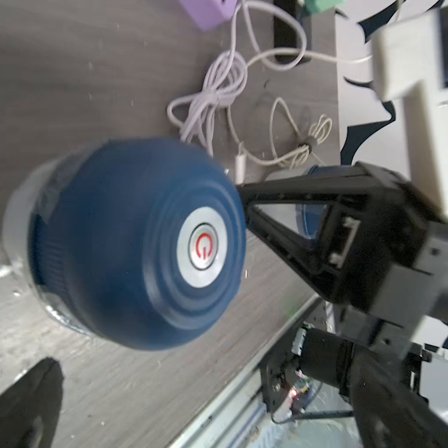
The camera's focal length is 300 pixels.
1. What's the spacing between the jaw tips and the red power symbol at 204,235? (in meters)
0.044m
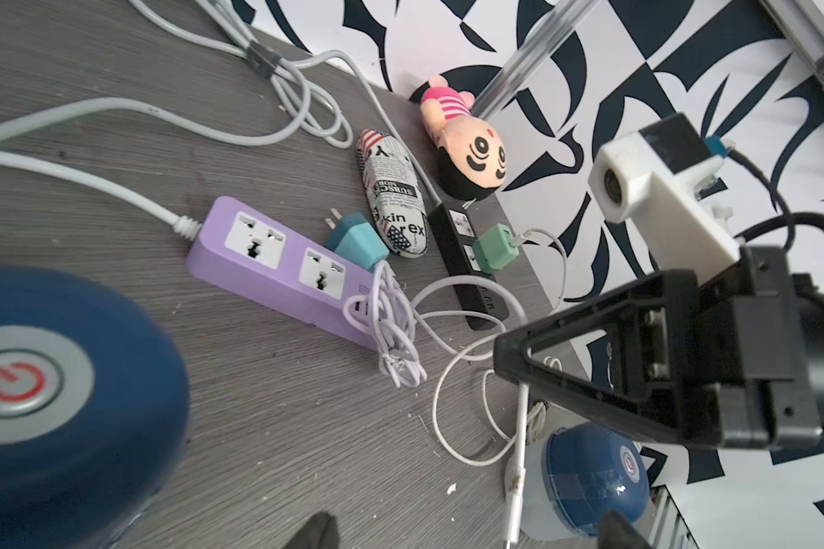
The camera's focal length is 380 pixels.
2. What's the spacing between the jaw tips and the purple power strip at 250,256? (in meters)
0.233m
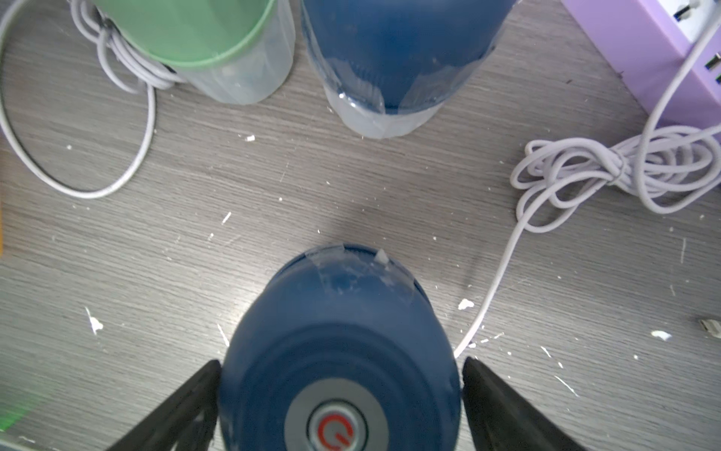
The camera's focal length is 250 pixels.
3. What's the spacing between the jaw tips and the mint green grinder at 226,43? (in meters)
0.143m
